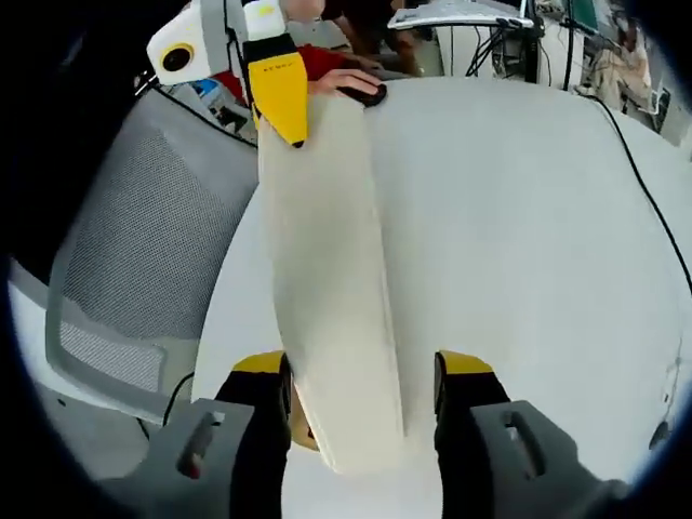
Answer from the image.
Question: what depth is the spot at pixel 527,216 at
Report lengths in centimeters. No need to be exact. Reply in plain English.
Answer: Seen from the camera, the spot at pixel 527,216 lies at a depth of 16 cm.

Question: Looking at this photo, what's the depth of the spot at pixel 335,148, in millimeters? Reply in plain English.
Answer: Seen from the camera, the spot at pixel 335,148 lies at a depth of 103 mm.

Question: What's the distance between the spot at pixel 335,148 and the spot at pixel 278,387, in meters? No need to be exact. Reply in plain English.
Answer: The vector from the spot at pixel 335,148 to the spot at pixel 278,387 has a length of 0.11 m.

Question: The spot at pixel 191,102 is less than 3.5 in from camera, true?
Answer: No

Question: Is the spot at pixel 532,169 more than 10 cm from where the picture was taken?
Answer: Yes

